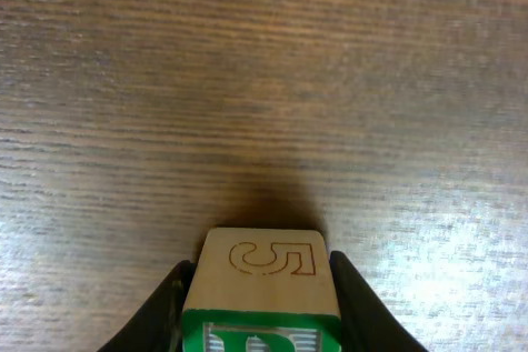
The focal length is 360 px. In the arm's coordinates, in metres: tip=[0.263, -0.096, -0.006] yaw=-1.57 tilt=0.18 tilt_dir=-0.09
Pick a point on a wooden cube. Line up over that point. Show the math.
Wooden cube: pixel (260, 307)
Going straight down, the gripper lands at: (248, 280)
Error right in the image: about 0.002 m
Error up in the image: about 0.010 m, after correcting for the viewing angle (in raw pixels, the point is below the landing spot)
Image right, in the arm's axes = (cos(yaw), sin(yaw)) = (cos(-1.57), sin(-1.57)) = (0.001, -1.000)
Image up, in the arm's axes = (-sin(yaw), cos(yaw)) = (1.000, 0.001)
Move = error right * image right + error up * image up = 0.002 * (0.001, -1.000) + 0.010 * (1.000, 0.001) = (0.010, -0.002) m
Goal = tip + move = (0.263, -0.096) + (0.010, -0.002) = (0.273, -0.098) m
Length of the move = sqrt(0.010^2 + (-0.002)^2) = 0.010 m
Lined up to begin with (within 0.02 m)? 0.010 < 0.02, so yes
